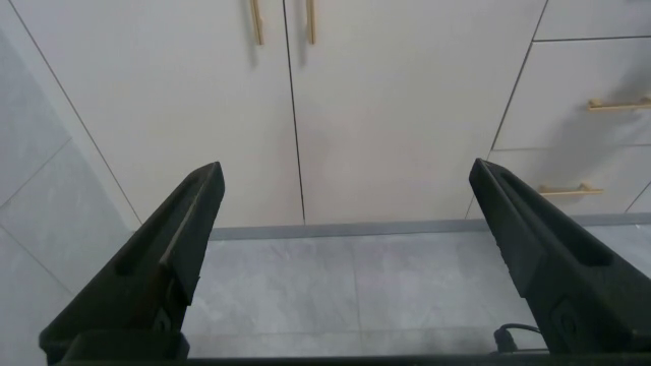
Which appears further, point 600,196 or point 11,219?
point 600,196

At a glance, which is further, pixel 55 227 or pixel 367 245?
pixel 367 245

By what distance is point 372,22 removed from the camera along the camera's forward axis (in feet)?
1.640

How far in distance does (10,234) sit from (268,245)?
1.763ft

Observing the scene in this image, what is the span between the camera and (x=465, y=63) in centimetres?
55.5

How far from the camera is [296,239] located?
90.9 cm

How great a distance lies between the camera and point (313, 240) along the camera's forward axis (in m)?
0.909

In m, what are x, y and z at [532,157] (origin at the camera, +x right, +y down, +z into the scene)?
(0.450, -0.059, 0.714)

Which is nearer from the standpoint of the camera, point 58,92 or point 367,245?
point 58,92

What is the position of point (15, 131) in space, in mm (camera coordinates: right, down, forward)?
(-451, -75, 472)

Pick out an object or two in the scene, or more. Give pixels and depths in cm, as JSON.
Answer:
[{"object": "flat pale cabinet doors", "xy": [295, 112], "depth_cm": 59.5}]

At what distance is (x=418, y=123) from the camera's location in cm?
63.2

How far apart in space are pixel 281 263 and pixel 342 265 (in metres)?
0.160

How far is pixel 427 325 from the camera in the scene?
0.758 metres

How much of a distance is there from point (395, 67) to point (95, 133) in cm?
54.4

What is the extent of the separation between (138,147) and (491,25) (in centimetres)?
64.7

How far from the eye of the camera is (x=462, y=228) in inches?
36.22

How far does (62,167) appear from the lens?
560 mm
